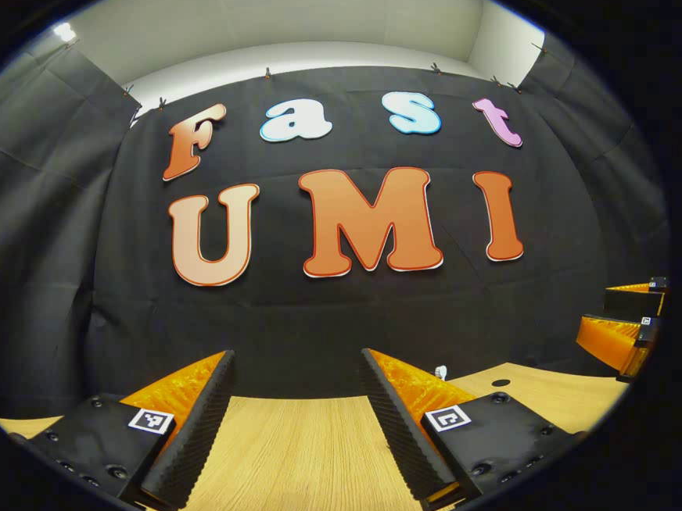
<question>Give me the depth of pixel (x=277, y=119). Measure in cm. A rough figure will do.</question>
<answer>~21 centimeters.</answer>
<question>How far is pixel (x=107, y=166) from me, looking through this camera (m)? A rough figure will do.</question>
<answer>~0.19 meters.</answer>
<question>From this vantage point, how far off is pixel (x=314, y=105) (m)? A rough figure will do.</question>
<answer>~0.21 meters.</answer>
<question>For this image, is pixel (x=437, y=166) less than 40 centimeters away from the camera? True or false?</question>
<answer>True.</answer>
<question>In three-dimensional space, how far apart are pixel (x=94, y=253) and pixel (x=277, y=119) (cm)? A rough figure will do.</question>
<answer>~28 centimeters.</answer>
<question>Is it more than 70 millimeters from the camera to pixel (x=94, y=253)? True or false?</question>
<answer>True.</answer>
